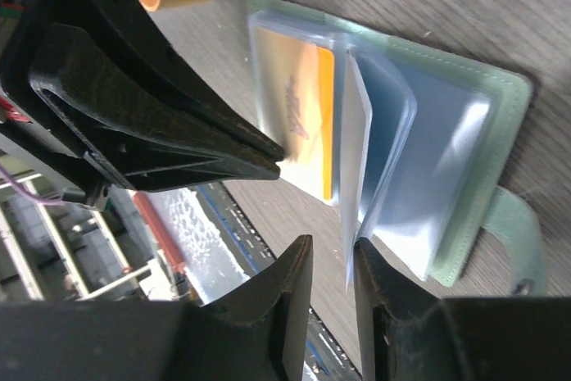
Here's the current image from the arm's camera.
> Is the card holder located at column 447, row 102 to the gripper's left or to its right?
Right.
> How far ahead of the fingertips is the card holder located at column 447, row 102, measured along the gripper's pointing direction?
About 0.030 m.
